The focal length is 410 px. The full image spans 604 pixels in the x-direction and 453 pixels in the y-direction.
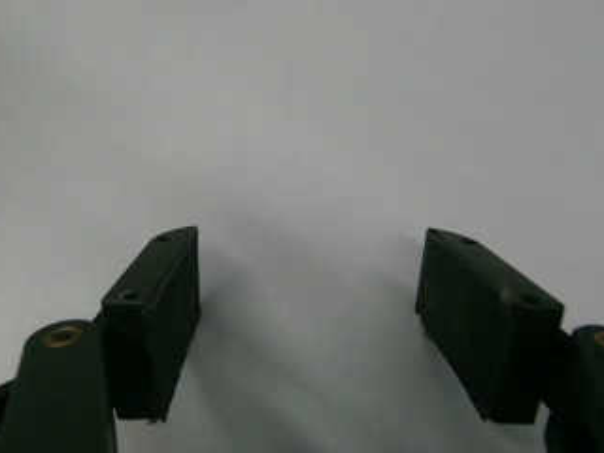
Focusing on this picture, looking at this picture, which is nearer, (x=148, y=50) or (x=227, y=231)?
(x=227, y=231)

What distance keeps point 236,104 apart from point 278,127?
18mm

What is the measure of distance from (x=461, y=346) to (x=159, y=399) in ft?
0.172

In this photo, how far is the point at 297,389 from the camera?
9.7 cm

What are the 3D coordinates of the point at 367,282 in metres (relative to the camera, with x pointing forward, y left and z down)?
(0.112, -0.017, 0.015)

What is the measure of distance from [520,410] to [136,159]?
119 millimetres

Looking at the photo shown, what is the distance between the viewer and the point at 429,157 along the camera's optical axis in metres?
0.136

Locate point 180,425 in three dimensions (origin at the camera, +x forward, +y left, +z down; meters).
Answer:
(0.091, 0.028, 0.045)

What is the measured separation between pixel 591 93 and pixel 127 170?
16.6cm

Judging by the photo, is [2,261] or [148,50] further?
[148,50]

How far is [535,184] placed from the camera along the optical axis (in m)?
0.133

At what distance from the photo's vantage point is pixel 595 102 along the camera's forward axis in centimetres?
15.3

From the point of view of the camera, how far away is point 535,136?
0.143 meters

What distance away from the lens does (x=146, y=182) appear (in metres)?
0.125

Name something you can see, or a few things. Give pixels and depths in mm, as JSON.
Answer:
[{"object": "bare white table", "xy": [267, 114], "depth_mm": 143}]

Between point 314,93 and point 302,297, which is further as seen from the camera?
point 314,93

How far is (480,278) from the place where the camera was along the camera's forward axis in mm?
71

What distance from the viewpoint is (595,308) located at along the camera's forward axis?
11.3 centimetres
